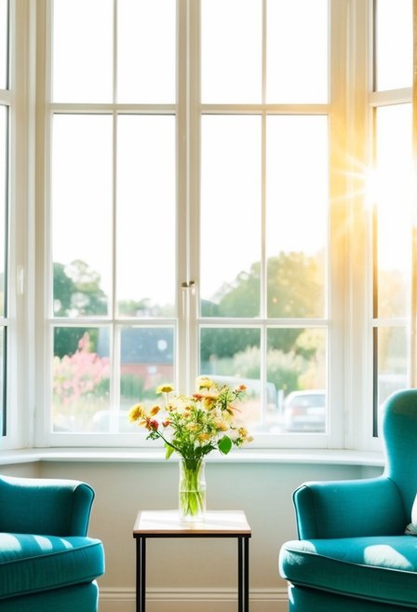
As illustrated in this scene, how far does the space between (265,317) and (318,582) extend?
1.41m

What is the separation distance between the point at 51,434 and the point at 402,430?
1.53m

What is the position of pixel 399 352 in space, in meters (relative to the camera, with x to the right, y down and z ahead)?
(0.82, 0.20, 4.18)

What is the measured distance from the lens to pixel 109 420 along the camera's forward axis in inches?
167

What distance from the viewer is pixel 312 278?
169 inches

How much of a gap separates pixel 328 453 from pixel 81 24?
85.8 inches

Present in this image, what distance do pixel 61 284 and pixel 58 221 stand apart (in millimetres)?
282

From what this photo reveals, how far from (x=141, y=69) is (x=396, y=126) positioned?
1.16 metres

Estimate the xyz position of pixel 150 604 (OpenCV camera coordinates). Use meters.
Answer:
(-0.24, 1.22, 4.03)

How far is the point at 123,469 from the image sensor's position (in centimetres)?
408

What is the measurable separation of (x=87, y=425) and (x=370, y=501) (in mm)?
1355

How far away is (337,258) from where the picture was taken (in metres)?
4.26

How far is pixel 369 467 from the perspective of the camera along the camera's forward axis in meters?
4.05

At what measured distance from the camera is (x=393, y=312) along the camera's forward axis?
4184mm

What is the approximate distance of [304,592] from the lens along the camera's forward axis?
3.21m

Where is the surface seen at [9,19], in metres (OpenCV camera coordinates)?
(-0.88, -1.27, 4.22)

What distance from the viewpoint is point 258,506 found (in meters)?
4.08

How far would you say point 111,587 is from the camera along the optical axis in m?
4.06
